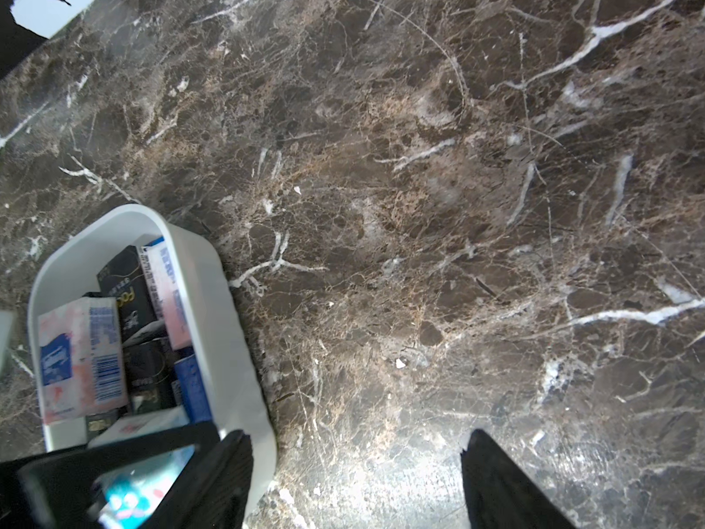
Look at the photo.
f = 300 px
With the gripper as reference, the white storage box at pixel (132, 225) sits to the left.
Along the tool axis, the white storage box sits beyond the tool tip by 0.173 m.
